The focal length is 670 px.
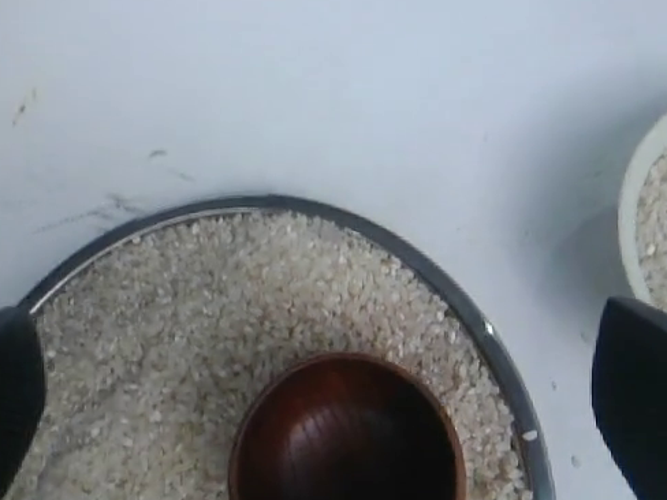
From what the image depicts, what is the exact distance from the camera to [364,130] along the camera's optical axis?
1.078ft

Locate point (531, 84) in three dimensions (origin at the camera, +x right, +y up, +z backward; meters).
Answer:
(0.095, 0.080, -0.324)

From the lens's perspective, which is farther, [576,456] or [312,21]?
[312,21]

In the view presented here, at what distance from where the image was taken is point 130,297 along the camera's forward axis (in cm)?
27.6

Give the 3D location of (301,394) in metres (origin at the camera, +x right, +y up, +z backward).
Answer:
(-0.011, -0.051, -0.242)

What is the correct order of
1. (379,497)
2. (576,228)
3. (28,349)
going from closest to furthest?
(28,349)
(379,497)
(576,228)

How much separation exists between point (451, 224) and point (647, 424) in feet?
0.703

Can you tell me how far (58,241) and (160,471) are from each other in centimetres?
13.7

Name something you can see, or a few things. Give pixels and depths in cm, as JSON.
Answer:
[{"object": "wooden cup", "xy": [346, 456], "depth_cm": 24.2}]

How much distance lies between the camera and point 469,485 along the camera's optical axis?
0.796 ft

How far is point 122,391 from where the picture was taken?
26.2 centimetres

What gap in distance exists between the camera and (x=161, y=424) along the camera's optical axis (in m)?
0.257

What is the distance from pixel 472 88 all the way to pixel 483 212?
6.5 centimetres

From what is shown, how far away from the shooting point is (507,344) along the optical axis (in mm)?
289

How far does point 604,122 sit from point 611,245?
0.194ft

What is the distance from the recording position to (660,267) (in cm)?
24.2

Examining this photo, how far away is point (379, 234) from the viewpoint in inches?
10.86
